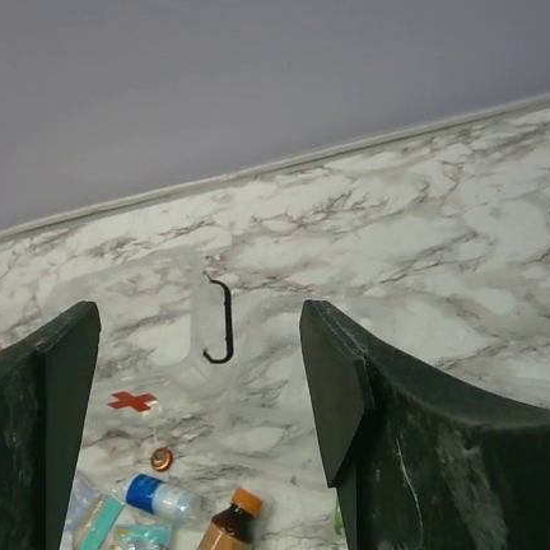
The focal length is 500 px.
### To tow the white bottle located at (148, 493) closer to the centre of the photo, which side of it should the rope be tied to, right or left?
right

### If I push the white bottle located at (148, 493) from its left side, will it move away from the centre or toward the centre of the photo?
toward the centre

